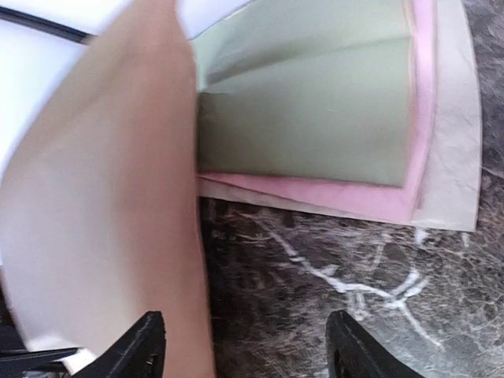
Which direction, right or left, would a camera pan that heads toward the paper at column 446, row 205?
right
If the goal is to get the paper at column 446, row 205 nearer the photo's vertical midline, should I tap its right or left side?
right
